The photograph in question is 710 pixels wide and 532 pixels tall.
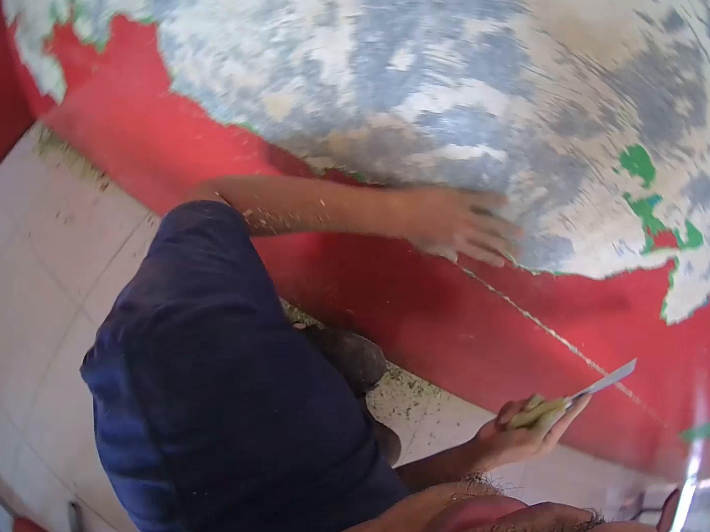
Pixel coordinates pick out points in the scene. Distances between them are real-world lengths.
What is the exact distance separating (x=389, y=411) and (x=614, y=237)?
846mm

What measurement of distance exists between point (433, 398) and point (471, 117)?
943 mm

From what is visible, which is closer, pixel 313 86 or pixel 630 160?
pixel 630 160

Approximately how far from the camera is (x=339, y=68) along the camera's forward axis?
0.28m

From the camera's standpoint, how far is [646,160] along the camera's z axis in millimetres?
182

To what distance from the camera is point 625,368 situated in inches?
9.84

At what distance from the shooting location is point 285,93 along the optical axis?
333 mm

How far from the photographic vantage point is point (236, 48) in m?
0.30

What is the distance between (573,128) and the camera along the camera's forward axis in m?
0.21

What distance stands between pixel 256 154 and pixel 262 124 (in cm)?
7.6

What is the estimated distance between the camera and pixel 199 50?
0.31m

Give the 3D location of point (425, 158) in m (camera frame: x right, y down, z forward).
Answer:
(0.078, -0.121, 0.331)

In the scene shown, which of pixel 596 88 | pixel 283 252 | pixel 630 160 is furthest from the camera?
pixel 283 252

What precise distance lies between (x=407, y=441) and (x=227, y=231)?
92.5cm

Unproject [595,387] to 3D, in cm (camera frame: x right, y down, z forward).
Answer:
(28.2, 14.3, 26.6)

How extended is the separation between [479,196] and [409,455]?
2.803 feet

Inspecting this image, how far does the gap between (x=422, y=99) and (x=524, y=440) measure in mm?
386

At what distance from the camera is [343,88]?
0.977ft

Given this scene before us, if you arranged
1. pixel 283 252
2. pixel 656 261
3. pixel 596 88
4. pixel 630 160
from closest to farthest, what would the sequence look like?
pixel 596 88 < pixel 630 160 < pixel 656 261 < pixel 283 252

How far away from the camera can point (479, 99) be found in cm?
24.2

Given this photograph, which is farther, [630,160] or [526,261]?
[526,261]

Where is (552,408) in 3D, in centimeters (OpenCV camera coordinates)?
(22.9, 16.6, 28.4)
